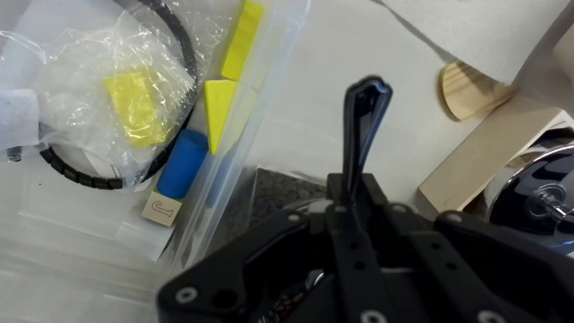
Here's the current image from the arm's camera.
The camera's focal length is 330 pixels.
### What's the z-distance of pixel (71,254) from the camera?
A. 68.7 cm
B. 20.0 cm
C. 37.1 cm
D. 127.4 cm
C

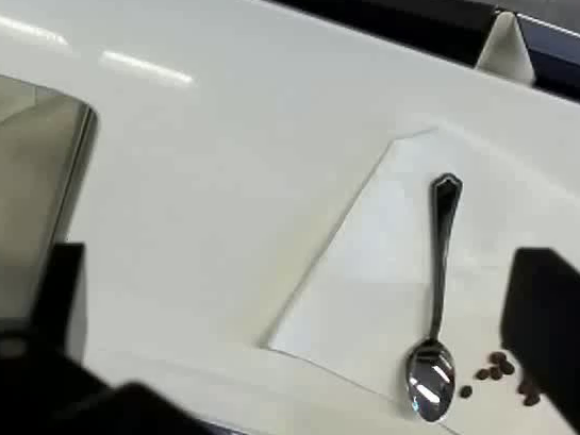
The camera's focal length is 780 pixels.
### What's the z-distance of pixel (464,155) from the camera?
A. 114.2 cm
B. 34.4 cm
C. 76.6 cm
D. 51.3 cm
D

